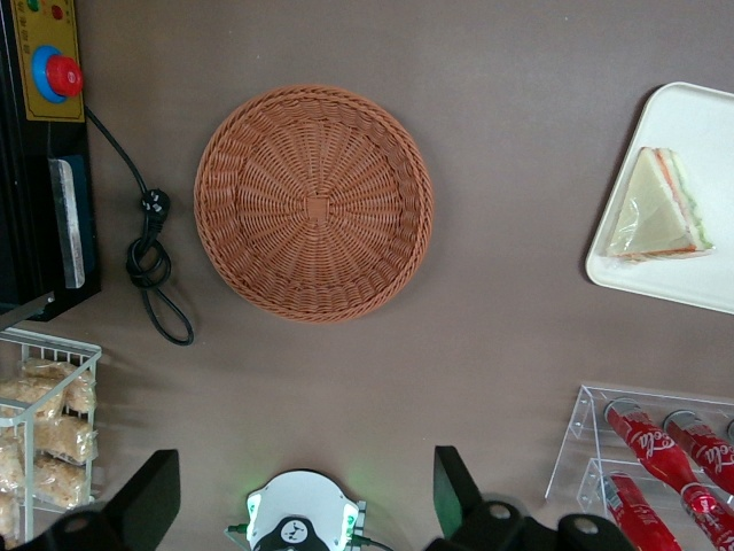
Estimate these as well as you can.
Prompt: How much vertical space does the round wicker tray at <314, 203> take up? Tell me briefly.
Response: It stands 5.4 cm high.

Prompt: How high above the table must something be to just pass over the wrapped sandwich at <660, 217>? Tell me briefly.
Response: It reaches 9.7 cm.

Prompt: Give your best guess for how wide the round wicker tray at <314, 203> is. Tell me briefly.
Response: Looks like 29.1 cm.

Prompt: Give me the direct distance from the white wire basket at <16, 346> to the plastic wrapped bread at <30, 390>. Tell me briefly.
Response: The distance is about 9.1 cm.

